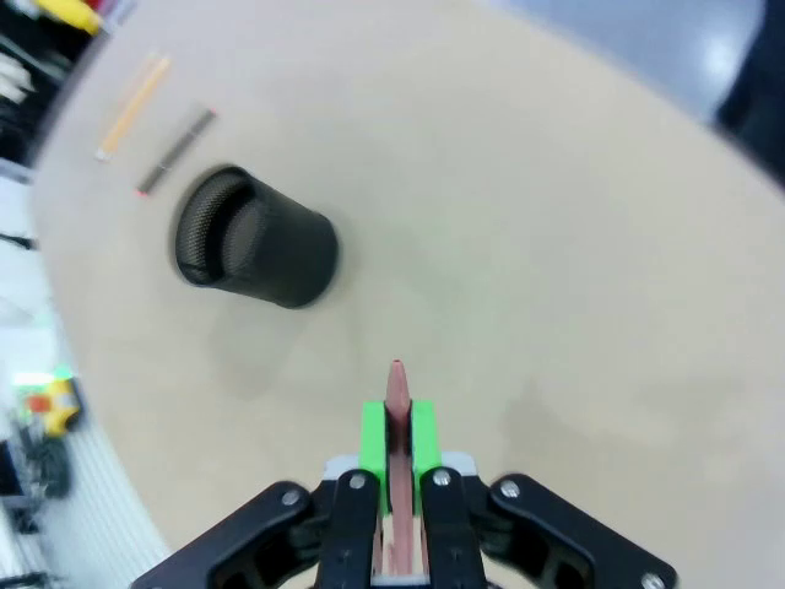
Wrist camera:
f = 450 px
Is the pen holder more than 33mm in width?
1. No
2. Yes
2.
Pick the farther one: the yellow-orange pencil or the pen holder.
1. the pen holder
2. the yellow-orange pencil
2.
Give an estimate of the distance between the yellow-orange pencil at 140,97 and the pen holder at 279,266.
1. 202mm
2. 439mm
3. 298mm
2.
